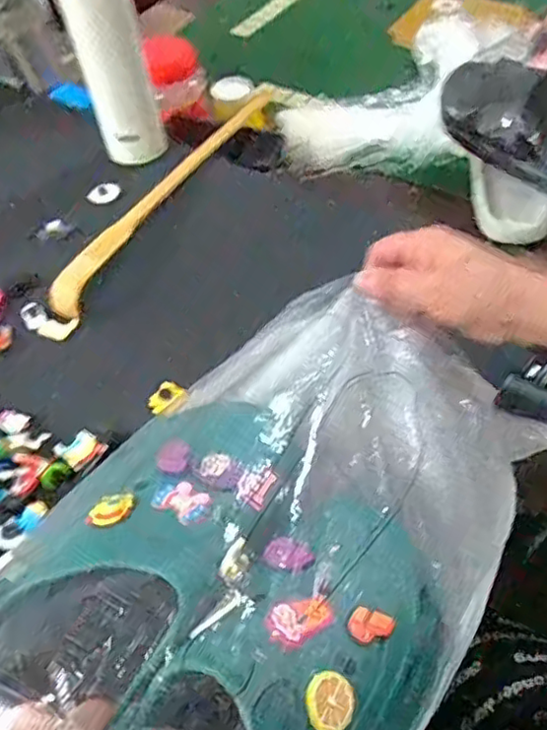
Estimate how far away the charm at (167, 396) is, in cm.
51.7
